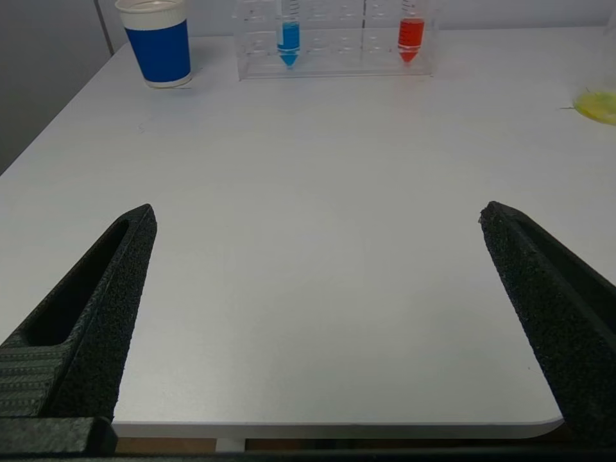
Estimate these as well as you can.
As far as I can tell, the surface at column 592, row 42 is 57.7 cm from the camera.
The surface at column 394, row 156 appears at a camera distance of 37.6 cm.
The surface at column 446, row 161 lies at roughly 36.9 cm from the camera.
The real-world distance between the surface at column 394, row 156 and the surface at column 537, row 94 is approximately 21.3 cm.
The direct distance between the surface at column 592, row 42 and the surface at column 40, row 283 works out to 71.1 cm.
The depth of the surface at column 169, row 45 is 46.0 cm.
From the lens, the surface at column 418, row 429 is about 20.7 cm away.
The range from the camera to the surface at column 40, row 283 is 27.3 cm.
